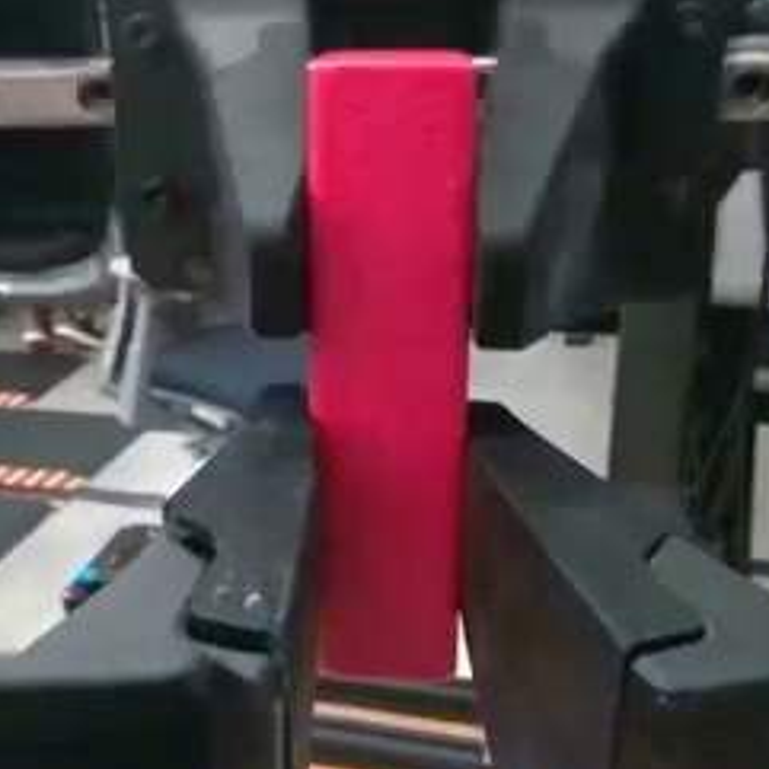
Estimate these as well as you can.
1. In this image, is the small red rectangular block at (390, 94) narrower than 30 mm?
yes
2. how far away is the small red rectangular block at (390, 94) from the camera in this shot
90 mm
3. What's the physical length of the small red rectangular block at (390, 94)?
58 mm
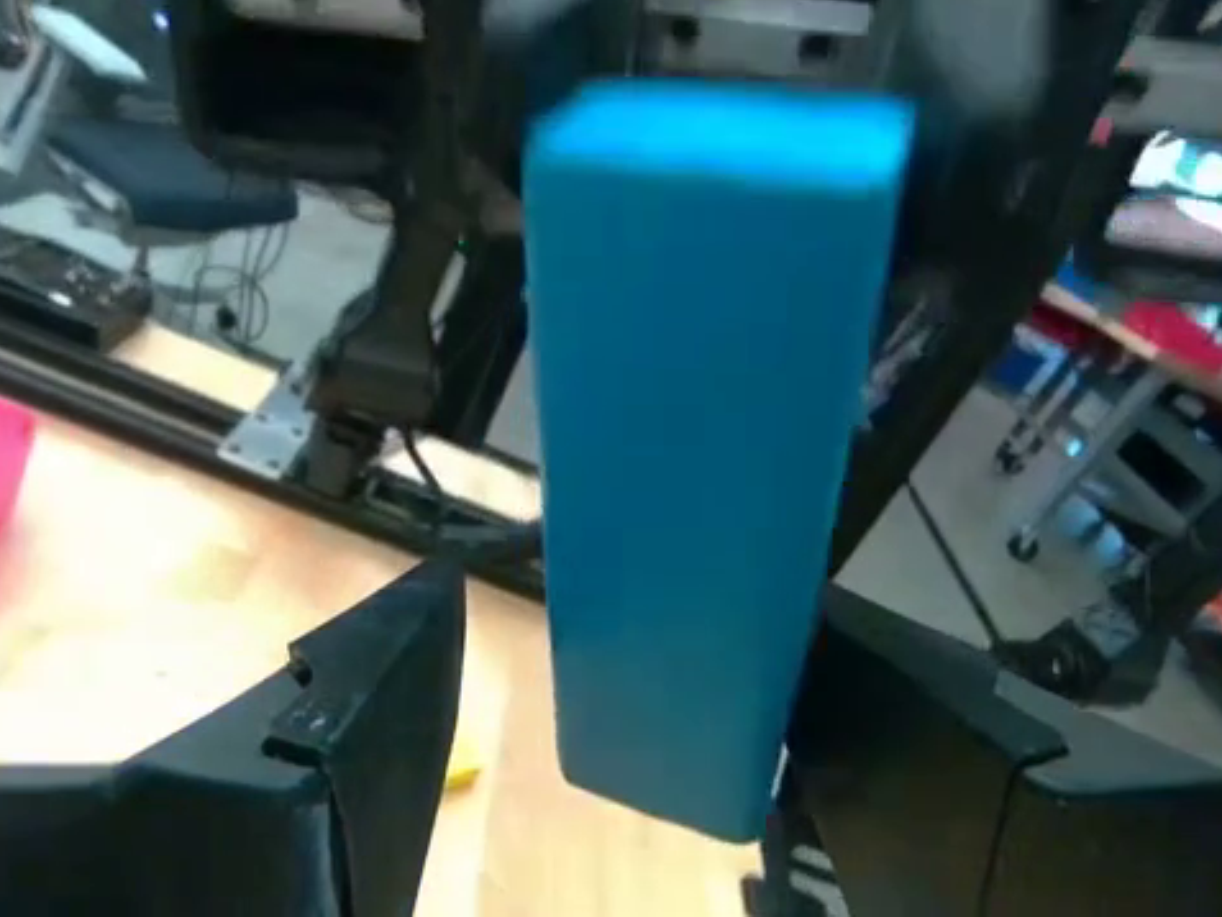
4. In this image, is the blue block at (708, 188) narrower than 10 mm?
no
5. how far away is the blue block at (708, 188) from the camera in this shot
52 mm
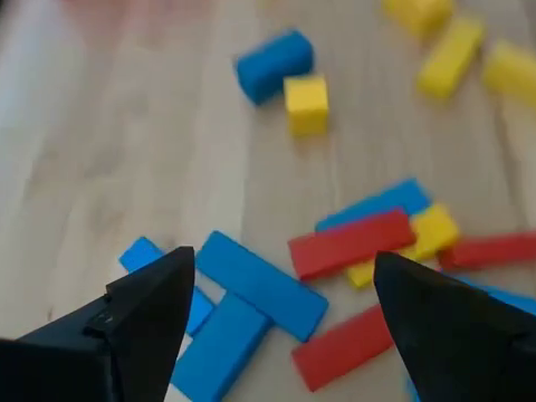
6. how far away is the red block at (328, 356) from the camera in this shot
210 mm
